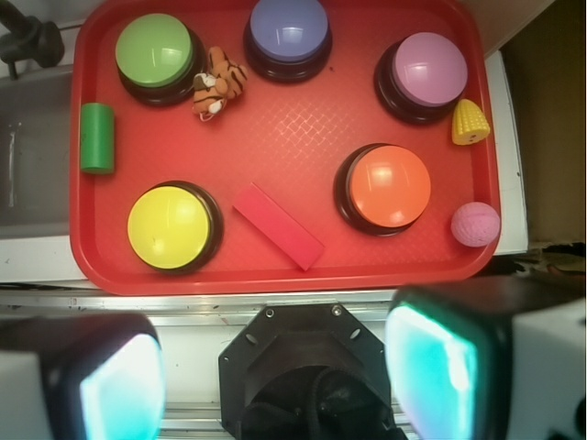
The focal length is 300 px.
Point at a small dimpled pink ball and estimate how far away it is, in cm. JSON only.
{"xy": [476, 224], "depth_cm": 26.0}
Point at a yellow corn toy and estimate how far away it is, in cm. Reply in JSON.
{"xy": [470, 122], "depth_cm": 27.5}
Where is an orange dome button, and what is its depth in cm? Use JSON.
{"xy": [387, 189], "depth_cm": 26.1}
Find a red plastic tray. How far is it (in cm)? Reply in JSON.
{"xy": [283, 137], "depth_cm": 29.7}
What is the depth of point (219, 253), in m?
0.291
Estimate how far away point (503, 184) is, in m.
0.304
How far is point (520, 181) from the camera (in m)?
0.305
